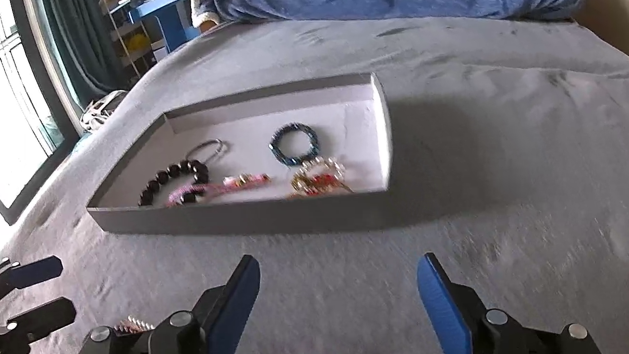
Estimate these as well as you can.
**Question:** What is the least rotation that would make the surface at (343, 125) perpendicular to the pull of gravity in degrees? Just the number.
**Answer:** 2

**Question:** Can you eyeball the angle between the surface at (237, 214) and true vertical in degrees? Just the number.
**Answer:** 2

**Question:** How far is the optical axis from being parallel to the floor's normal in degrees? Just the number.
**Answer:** 51

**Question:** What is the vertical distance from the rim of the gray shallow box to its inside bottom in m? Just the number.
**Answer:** 0.03

